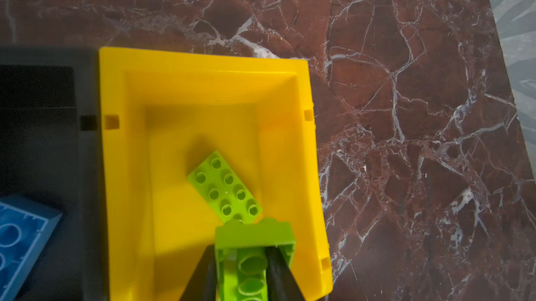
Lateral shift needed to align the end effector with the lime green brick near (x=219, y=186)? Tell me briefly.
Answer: Approximately 1.8 cm left.
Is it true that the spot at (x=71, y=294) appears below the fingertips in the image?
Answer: Yes.
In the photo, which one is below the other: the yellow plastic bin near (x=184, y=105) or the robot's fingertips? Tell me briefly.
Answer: In the photo, the robot's fingertips are below the yellow plastic bin near (x=184, y=105).
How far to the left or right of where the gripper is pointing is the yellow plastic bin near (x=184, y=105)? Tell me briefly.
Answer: Approximately 5.0 cm left.
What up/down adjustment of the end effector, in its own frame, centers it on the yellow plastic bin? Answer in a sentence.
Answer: Move 2.9 cm up.
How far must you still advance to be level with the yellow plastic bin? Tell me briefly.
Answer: Approx. 11.3 cm.
